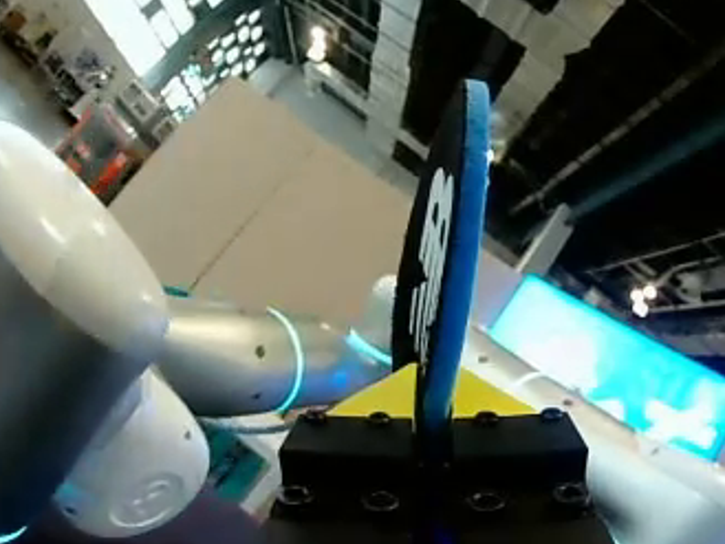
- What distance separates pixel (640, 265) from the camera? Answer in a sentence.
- The range from the camera to pixel (640, 265) is 7312mm.
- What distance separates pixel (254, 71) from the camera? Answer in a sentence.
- The range from the camera to pixel (254, 71) is 9054mm.
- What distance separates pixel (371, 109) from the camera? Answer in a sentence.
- The range from the camera to pixel (371, 109) is 8845mm.
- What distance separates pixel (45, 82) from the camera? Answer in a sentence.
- The range from the camera to pixel (45, 82) is 5908mm.
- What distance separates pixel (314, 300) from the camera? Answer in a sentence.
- The range from the camera to pixel (314, 300) is 2188mm.
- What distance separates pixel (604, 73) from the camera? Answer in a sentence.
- The range from the camera to pixel (604, 73) is 5074mm.
